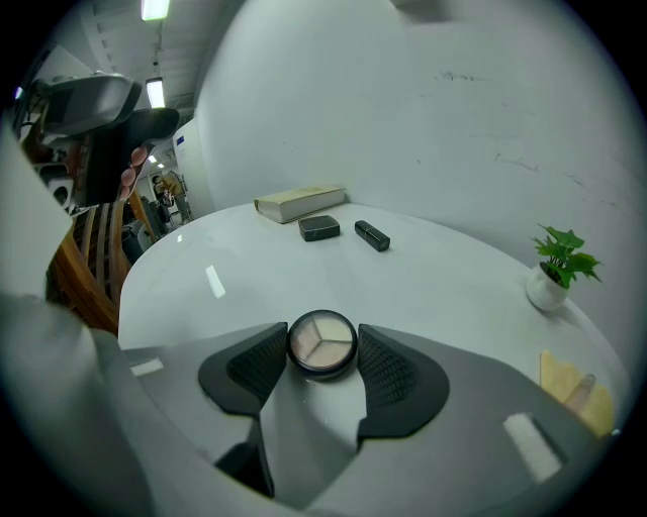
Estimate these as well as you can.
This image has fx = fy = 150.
Operator: Say which is nearer to the lens: pixel (x=280, y=380) or pixel (x=345, y=278).
1: pixel (x=345, y=278)
2: pixel (x=280, y=380)
Robot: 2
Operator: Which is closest to the camera between pixel (x=371, y=187) and pixel (x=418, y=149)?
1: pixel (x=371, y=187)
2: pixel (x=418, y=149)
Robot: 2
Operator: I want to know how far pixel (x=315, y=198) is from the camera.
1: 23.2 in
2: 8.9 in
3: 5.5 in
4: 14.4 in
Robot: 4
Operator: In this picture, how far from the camera is pixel (x=189, y=320)?
1: 2.9 in
2: 5.0 in
Robot: 2
Operator: Could you tell me how far apart pixel (x=345, y=278) and pixel (x=418, y=149) really are?
1: 24.9 in
2: 49.9 in
3: 12.4 in
4: 100.1 in
Robot: 3
Operator: Give me the depth of pixel (x=354, y=219).
1: 25.7 in
2: 12.8 in
3: 6.4 in
4: 51.6 in
Robot: 2
Operator: How far is it from pixel (x=315, y=198) over to pixel (x=280, y=380)?
1: 30.5 in
2: 14.1 in
Robot: 2
